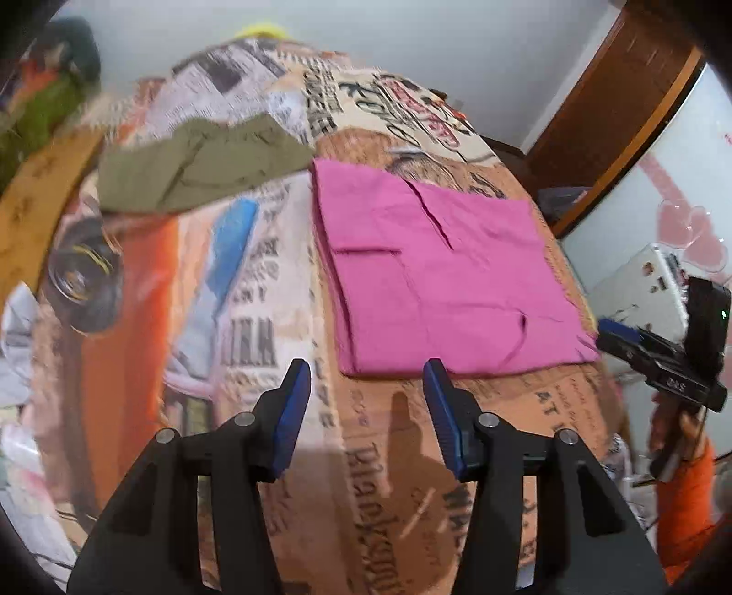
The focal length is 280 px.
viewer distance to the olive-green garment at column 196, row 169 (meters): 0.306
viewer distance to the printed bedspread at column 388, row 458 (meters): 0.126
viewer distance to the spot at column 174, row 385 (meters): 0.154
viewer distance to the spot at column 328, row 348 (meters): 0.163
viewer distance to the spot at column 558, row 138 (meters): 1.587
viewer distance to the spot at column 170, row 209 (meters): 0.270
